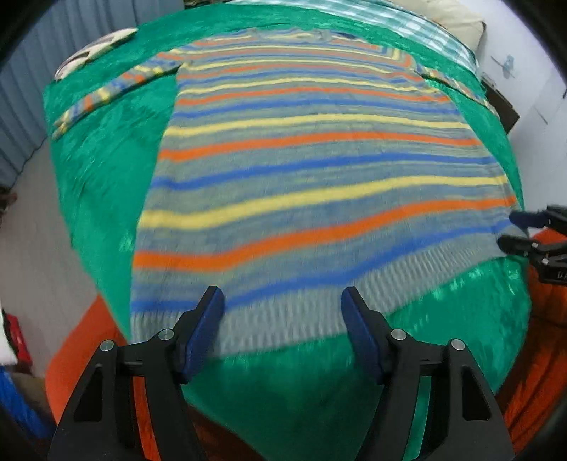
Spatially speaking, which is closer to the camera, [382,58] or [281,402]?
[281,402]

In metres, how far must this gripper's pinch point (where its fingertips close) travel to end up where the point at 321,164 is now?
0.088

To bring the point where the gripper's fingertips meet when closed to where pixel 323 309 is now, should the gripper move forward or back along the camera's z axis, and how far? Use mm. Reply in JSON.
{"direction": "back", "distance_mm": 29}

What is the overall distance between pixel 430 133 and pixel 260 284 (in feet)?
0.725

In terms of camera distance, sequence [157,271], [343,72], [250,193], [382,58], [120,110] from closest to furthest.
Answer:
1. [157,271]
2. [250,193]
3. [120,110]
4. [343,72]
5. [382,58]

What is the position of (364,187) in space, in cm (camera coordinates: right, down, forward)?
(5.6, -3.1, 13.7)

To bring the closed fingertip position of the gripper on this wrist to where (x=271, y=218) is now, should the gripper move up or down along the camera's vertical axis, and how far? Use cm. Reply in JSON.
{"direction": "up", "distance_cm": 4.3}

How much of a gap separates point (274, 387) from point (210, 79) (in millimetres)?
290

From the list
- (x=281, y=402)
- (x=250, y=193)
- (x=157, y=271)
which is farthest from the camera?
(x=250, y=193)

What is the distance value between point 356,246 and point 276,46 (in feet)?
1.161

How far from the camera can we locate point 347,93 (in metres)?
0.194

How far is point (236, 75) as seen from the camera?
20.6 cm

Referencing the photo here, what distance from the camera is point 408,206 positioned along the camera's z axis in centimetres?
13.1

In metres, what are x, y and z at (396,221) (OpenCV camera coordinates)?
(0.074, -0.008, 0.125)

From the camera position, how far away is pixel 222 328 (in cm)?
9.7

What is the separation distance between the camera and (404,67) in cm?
25.4

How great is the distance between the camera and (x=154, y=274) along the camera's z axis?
105 mm

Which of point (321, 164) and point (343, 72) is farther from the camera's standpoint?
point (343, 72)

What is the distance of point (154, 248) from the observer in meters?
0.111

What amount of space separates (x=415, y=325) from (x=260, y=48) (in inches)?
15.56

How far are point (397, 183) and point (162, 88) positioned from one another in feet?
0.914

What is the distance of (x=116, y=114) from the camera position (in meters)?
0.178

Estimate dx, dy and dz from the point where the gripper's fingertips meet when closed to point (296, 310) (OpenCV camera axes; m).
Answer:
(0.008, 0.002, -0.029)

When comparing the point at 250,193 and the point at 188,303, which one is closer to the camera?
the point at 188,303

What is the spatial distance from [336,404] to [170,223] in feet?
0.445

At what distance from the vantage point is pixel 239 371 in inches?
3.48

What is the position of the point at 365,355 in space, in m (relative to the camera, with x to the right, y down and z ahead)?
(0.035, 0.050, 0.075)
